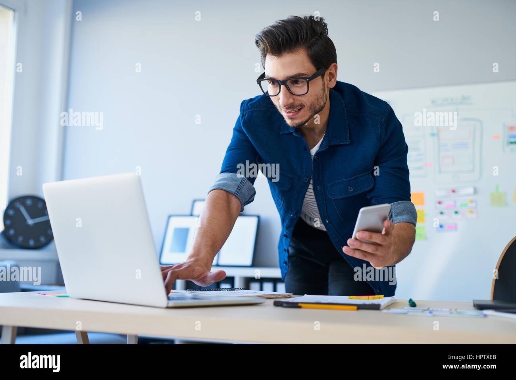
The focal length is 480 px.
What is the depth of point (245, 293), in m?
1.200
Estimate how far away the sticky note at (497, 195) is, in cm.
288.7
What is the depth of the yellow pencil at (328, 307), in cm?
88.7
